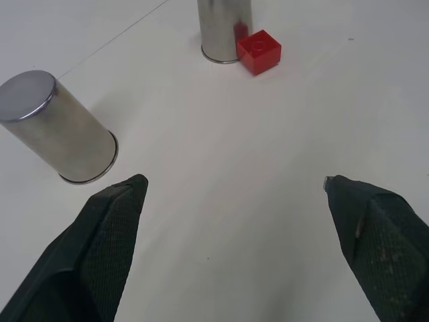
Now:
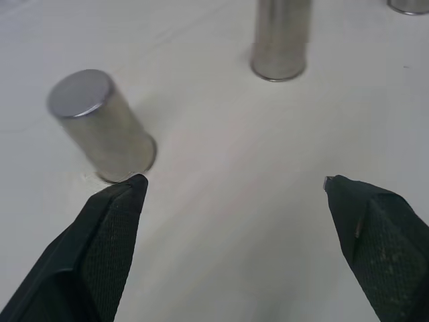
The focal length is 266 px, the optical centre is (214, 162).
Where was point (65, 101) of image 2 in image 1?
[8, 106]
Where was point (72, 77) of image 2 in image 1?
[14, 81]
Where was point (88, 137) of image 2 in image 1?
[40, 139]
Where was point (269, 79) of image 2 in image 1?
[221, 62]
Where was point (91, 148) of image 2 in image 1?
[46, 150]
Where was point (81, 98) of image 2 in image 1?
[25, 101]
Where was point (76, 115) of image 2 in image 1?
[20, 118]
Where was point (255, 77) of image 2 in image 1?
[209, 62]
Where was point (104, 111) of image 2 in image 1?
[51, 110]
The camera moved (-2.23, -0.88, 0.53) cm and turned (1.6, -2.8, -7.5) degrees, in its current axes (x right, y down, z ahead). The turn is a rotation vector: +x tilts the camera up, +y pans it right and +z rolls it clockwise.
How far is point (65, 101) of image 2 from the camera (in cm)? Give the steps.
In image 1: (8, 106)
Lens distortion: small
Without the rotation = (8, 106) rotated by (-1.6, 2.8, 7.5) degrees = (37, 91)
Parallax in x = 37 - 65 = -28 px
Pixels from centre = 37 - 214 = -177 px
Depth = (focal length × move right - pixels from centre × move ahead) / parallax = (266 × (-2.23) - (-177) × 0.53) / (-28) = (-593.18 - (-93.81)) / (-28) = -499.37 / (-28) = 17.8 cm
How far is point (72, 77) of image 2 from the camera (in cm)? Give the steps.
In image 1: (14, 81)
Lens distortion: small
Without the rotation = (14, 81) rotated by (-1.6, 2.8, 7.5) degrees = (46, 68)
Parallax in x = 46 - 72 = -26 px
Pixels from centre = 46 - 214 = -168 px
Depth = (focal length × move right - pixels from centre × move ahead) / parallax = (266 × (-2.23) - (-168) × 0.53) / (-26) = (-593.18 - (-89.04)) / (-26) = -504.14 / (-26) = 19.4 cm
